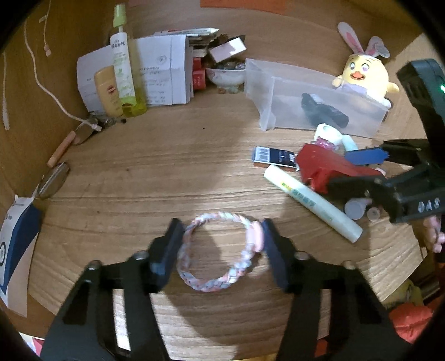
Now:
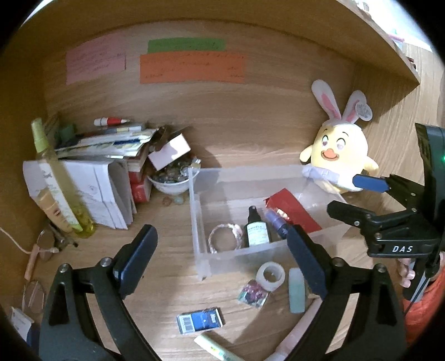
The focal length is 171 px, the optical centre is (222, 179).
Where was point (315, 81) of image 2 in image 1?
[340, 23]
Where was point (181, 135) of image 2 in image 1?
[238, 38]
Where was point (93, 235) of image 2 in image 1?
[144, 114]
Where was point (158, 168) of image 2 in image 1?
[217, 61]
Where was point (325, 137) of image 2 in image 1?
[352, 63]
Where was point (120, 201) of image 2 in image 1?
[186, 74]
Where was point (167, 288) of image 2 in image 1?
[231, 134]
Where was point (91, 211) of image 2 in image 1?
[149, 89]
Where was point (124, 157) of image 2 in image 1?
[197, 36]
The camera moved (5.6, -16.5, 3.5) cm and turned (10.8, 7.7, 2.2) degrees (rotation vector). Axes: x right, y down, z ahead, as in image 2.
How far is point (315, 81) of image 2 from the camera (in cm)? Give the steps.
Same point in image 1: (340, 23)
Lens distortion: too large to triangulate
Depth ≈ 30.8 cm
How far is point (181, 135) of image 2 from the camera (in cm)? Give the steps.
Same point in image 1: (238, 38)
Lens distortion: too large to triangulate
Depth ≈ 28.2 cm
